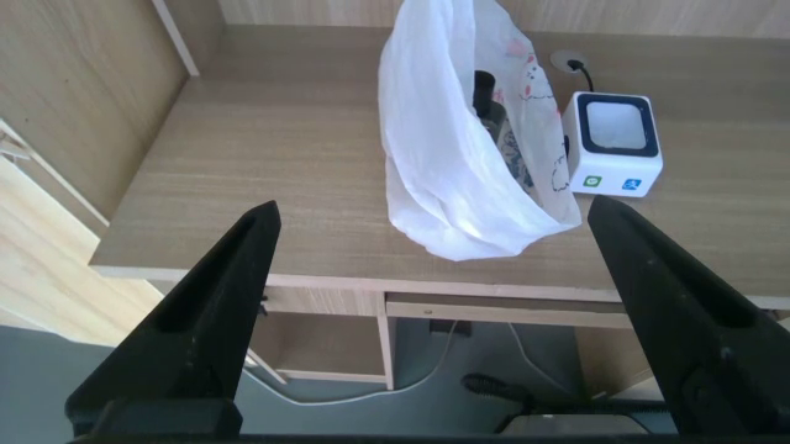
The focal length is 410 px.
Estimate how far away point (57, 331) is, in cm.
103.8
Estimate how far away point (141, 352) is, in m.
0.08
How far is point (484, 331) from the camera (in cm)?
112.5
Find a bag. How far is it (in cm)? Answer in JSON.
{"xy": [464, 210], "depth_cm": 37.2}
